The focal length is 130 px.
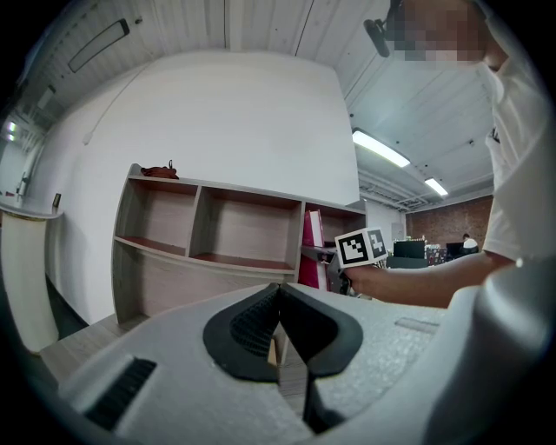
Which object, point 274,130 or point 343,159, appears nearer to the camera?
point 274,130

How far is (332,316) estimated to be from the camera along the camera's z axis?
5.8 centimetres

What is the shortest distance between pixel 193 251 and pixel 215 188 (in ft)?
0.65

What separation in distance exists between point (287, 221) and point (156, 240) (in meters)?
0.53

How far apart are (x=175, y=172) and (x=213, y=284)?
1.347 feet

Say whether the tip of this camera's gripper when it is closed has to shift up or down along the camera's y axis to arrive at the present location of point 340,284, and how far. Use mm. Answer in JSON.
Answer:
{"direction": "down", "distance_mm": 88}

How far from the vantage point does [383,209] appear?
393.4 cm

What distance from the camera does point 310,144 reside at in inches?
23.26

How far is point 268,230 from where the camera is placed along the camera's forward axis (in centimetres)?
48.8

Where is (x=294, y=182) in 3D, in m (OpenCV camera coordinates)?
(0.066, -0.159, 0.546)

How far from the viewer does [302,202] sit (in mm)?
391

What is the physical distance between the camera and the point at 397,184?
2759mm

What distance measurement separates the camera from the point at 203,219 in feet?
1.28

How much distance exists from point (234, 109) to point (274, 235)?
67.3cm

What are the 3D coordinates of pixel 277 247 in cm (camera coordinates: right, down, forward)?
(-0.4, 10.3, 48.4)

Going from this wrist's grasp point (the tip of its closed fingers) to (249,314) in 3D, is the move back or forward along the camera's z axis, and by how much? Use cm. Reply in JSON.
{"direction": "back", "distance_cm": 3.9}

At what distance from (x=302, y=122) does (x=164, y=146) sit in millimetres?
714

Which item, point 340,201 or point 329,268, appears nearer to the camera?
point 329,268

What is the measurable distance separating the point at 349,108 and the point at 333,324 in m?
2.21

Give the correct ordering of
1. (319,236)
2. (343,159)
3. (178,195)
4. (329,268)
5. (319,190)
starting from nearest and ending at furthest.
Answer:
(329,268), (319,236), (178,195), (319,190), (343,159)

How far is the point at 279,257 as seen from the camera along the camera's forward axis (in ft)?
1.57

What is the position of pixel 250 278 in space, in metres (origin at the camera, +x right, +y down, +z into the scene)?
(-0.102, 0.214, 0.447)

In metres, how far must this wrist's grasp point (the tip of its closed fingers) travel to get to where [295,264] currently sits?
0.27

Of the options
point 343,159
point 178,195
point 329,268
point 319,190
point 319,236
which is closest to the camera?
point 329,268

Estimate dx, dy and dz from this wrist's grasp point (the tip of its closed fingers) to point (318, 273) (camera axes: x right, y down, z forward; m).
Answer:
(0.098, 0.089, 0.217)

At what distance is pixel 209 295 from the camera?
16.37 inches

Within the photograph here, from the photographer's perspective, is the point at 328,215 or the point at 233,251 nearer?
the point at 233,251
